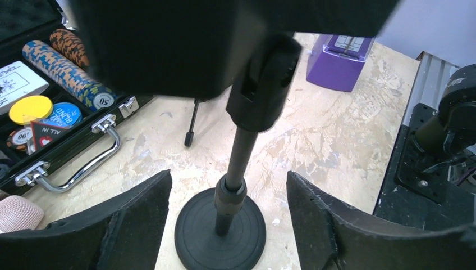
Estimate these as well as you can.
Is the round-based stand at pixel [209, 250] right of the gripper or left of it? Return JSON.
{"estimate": "left"}

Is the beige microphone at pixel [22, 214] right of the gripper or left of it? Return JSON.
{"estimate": "left"}

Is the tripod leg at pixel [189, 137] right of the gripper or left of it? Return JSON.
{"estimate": "left"}

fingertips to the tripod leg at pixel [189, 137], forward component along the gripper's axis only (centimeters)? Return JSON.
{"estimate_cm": 15.0}

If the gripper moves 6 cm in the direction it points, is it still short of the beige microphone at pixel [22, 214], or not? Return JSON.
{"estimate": false}

